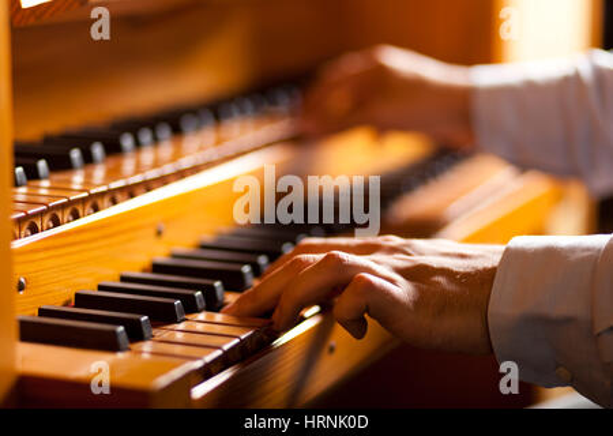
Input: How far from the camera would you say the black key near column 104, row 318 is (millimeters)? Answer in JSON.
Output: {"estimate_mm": 822}
